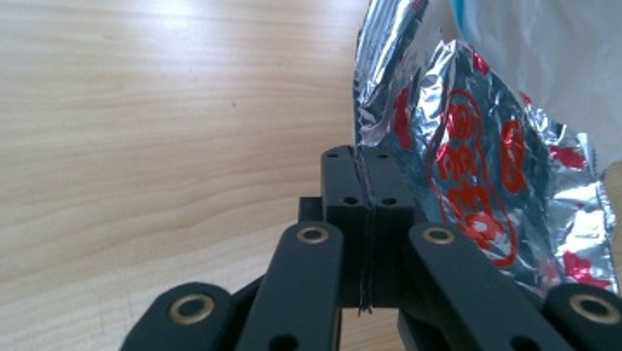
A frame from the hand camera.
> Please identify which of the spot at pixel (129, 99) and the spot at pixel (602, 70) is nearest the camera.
The spot at pixel (602, 70)
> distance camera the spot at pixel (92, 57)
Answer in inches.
~11.2 inches
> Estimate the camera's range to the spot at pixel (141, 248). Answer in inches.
~7.9 inches
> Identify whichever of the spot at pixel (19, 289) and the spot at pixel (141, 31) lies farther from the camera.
The spot at pixel (141, 31)
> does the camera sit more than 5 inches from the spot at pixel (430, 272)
No
